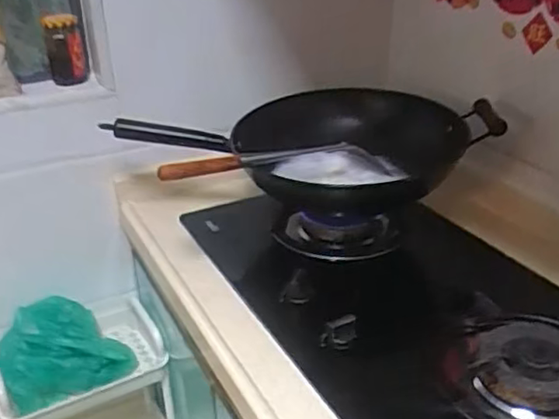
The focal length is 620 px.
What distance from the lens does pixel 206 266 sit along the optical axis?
97.9 cm

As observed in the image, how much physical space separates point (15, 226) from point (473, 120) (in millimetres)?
876

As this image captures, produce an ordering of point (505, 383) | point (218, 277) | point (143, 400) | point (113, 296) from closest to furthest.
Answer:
point (505, 383)
point (218, 277)
point (113, 296)
point (143, 400)

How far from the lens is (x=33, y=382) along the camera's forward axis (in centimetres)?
103.6

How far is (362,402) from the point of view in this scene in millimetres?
1023

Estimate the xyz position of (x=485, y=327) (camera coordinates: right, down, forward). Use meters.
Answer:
(0.267, 0.154, 0.794)

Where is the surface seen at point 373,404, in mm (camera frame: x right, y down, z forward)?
(157, 329, 1017)

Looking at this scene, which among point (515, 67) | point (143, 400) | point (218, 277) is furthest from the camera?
point (143, 400)

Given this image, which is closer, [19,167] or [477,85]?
[19,167]

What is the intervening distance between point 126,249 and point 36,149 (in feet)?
0.823

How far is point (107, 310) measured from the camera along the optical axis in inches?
49.61

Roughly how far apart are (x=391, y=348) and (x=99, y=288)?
61.1cm

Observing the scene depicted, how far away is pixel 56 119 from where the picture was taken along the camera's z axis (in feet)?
3.605

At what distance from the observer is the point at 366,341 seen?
39.49 inches

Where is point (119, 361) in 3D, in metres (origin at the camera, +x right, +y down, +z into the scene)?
(-0.300, 0.284, 1.129)

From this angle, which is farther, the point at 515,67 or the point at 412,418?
the point at 515,67

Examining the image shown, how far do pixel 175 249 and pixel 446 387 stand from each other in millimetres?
508

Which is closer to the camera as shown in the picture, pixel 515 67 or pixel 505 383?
pixel 505 383

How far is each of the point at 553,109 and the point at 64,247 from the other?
3.045 feet

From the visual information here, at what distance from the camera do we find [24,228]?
119.8 centimetres

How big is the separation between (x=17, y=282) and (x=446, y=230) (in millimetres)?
851

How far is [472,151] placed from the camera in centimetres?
112.3

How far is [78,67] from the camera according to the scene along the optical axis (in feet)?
3.691
